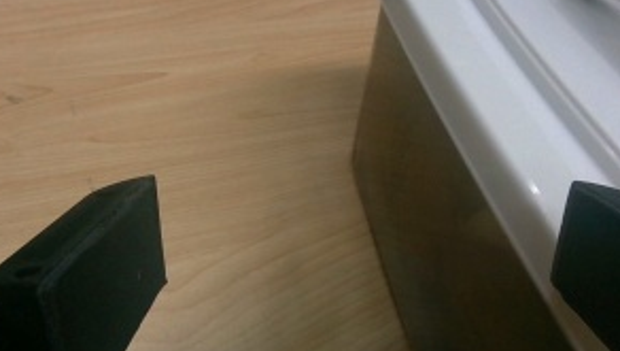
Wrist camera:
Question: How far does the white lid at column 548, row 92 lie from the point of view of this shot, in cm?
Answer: Roughly 16.1 cm

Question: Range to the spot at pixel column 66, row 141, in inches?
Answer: Roughly 10.6 in

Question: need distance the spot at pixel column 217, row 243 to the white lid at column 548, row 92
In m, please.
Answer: Roughly 0.169 m

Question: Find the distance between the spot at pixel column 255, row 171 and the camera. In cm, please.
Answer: Roughly 27.9 cm

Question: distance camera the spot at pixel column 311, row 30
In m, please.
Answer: Roughly 0.388 m

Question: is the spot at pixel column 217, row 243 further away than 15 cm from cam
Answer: Yes

